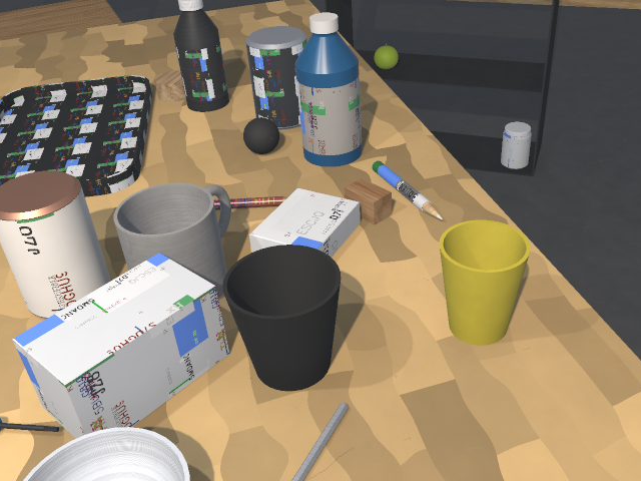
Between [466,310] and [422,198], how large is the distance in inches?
7.96

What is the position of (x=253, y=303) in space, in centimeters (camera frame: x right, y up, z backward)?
(-5.1, -4.8, -53.7)

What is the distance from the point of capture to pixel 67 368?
0.457 m

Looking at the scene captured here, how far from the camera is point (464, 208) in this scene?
27.79 inches

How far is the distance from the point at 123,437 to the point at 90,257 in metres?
0.192

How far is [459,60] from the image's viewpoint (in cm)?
212.1

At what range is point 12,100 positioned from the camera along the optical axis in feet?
3.269

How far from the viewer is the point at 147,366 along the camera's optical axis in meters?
0.495

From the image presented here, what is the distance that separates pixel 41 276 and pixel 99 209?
187 millimetres

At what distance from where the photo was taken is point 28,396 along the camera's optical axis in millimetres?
539

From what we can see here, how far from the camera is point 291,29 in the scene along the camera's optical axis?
2.819 ft

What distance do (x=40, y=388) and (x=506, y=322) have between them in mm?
348

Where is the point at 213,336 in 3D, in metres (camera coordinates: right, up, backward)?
(-0.082, -0.073, -0.536)

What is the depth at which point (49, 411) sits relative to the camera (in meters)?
0.517

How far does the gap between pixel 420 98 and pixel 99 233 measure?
1993 mm

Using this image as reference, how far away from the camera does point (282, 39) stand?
0.832 metres

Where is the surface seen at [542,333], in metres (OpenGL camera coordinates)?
(0.178, -0.074, -0.552)
